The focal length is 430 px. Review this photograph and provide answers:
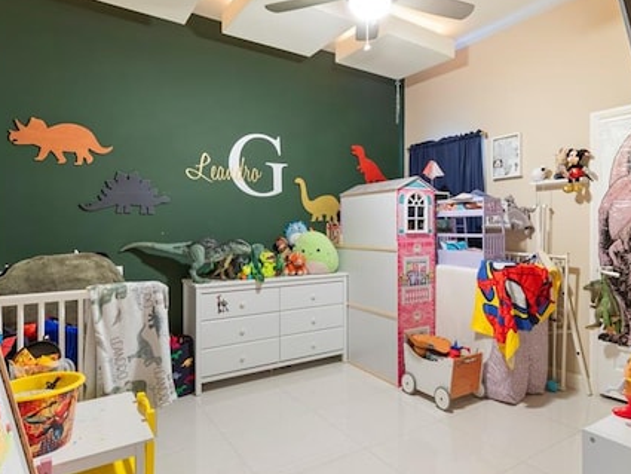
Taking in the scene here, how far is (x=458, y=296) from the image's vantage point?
3.17 m

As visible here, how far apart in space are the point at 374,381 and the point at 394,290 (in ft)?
2.39

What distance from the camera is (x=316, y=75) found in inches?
165

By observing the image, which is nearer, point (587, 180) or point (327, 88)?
point (587, 180)

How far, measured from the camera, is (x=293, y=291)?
3583mm

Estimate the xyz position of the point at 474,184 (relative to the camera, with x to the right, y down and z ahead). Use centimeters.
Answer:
(141, -46, 367)

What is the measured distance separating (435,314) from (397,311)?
34 centimetres

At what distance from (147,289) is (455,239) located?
2289 millimetres

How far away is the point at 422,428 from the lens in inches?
101

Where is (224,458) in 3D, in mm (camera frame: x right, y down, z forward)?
(-458, 1159, 2388)

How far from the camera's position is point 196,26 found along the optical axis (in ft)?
12.0

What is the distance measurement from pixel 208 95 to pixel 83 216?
1.34m

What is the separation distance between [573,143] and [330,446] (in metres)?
2.63

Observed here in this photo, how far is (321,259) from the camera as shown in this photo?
3.73 metres

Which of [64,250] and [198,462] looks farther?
[64,250]

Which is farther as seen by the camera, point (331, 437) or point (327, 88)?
point (327, 88)

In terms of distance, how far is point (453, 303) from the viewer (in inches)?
126

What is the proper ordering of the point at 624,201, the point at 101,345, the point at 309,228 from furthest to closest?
the point at 309,228 → the point at 624,201 → the point at 101,345

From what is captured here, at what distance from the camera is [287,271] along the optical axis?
3.62 m

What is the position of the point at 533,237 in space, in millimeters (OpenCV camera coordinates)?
(1734, -1, 3259)

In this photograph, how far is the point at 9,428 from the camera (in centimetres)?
113

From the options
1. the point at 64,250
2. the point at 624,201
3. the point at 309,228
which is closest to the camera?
the point at 624,201

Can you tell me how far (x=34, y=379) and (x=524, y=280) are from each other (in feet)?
8.33
